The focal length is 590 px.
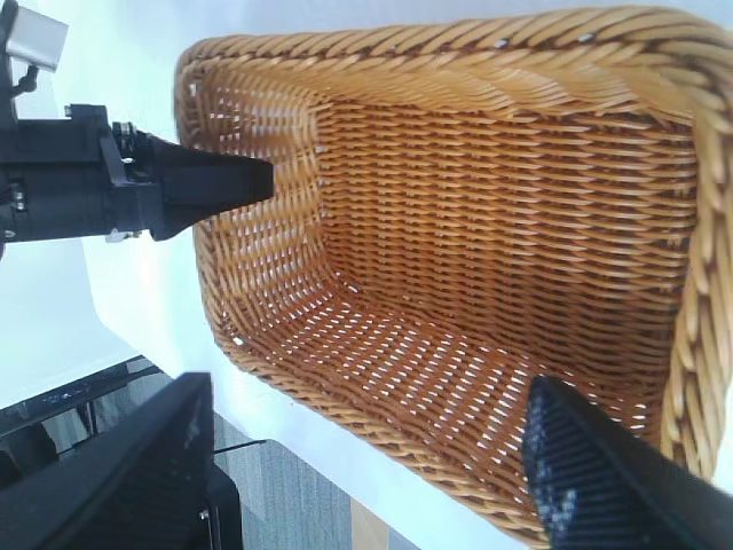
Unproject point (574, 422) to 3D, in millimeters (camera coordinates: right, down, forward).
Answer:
(34, 27, 98)

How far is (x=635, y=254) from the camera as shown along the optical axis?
251 mm

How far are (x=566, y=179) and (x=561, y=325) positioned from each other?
0.233 feet

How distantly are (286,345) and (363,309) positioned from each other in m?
0.053

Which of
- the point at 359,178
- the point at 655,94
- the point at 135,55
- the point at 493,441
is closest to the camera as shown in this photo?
the point at 655,94

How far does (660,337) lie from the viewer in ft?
0.830

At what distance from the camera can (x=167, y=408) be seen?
0.325ft

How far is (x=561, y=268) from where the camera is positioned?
0.899 feet

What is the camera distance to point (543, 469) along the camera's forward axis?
0.364ft

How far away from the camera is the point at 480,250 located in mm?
305

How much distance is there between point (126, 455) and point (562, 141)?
22.7cm

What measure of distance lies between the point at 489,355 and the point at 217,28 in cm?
30.1

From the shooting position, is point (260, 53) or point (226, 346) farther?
point (226, 346)

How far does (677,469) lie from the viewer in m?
0.085

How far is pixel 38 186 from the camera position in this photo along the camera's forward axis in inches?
10.06

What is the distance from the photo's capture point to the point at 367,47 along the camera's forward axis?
0.223m

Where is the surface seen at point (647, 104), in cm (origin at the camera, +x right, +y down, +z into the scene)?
(10.6, -6.0, 22.6)

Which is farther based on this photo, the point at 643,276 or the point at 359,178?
the point at 359,178

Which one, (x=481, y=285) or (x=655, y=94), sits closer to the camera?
(x=655, y=94)

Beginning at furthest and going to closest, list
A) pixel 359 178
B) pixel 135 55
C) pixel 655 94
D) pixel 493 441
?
pixel 135 55, pixel 359 178, pixel 493 441, pixel 655 94

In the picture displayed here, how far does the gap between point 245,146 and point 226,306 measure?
100 mm

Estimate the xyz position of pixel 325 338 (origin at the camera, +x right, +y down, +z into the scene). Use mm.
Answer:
(-27, 46, 353)

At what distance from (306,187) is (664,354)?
22.1 centimetres
